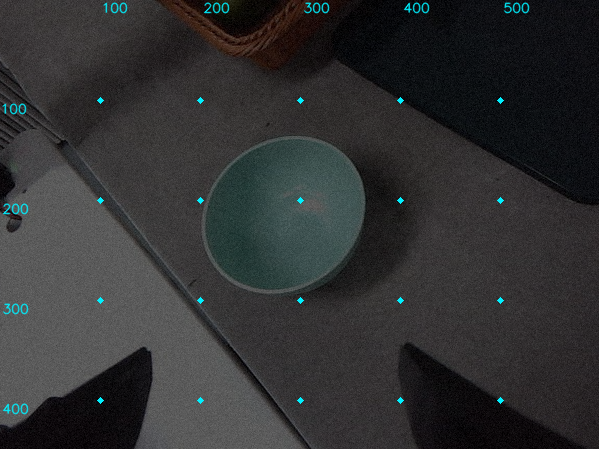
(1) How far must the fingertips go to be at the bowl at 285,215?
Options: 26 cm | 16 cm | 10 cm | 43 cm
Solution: 26 cm
